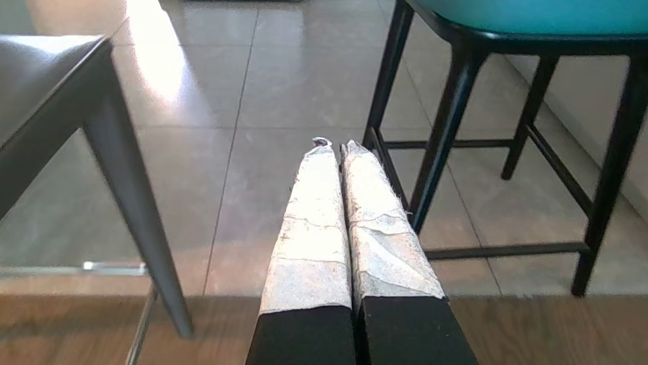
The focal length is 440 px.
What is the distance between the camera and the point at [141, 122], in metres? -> About 1.302 m from the camera.
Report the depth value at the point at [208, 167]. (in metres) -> That's 1.152 m.
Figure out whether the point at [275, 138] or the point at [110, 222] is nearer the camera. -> It looks like the point at [110, 222] is nearer.
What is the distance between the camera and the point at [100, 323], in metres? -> 0.793 m.
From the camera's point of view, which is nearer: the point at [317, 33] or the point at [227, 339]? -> The point at [227, 339].
